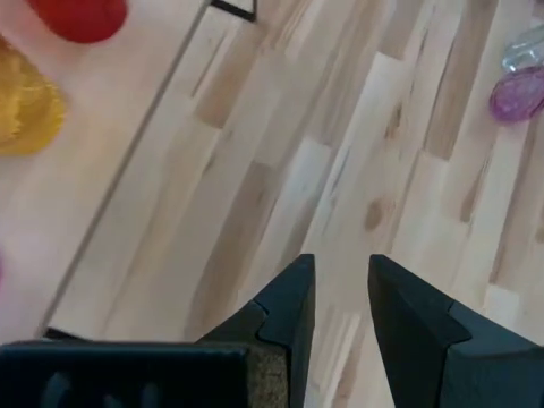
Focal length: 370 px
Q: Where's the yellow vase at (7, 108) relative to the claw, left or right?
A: Left
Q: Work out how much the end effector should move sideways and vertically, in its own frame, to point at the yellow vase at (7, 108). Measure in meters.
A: Left by 0.179 meters and up by 0.038 meters
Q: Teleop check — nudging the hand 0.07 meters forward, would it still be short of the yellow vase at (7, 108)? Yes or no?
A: Yes
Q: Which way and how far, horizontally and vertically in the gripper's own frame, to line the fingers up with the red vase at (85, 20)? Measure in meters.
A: Left by 0.162 meters and up by 0.089 meters
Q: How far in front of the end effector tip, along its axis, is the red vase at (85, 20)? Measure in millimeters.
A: About 172 millimeters
